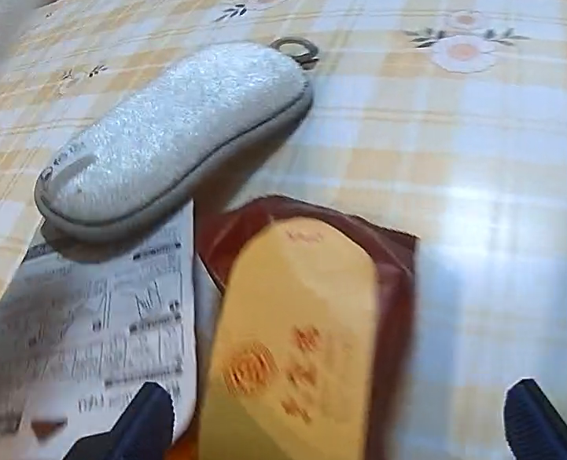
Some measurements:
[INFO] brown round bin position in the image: Not in this picture
[INFO] dark red wrapper (x, y): (388, 269)
[INFO] yellow packet position in the image: (293, 363)
[INFO] the surface at (226, 49) compared to the surface at (151, 374), nearer: The surface at (151, 374)
[INFO] est. distance the surface at (104, 451) to the printed leaflet @ (89, 340): 9.6 cm
[INFO] viewer distance to the surface at (200, 323): 16.8 cm
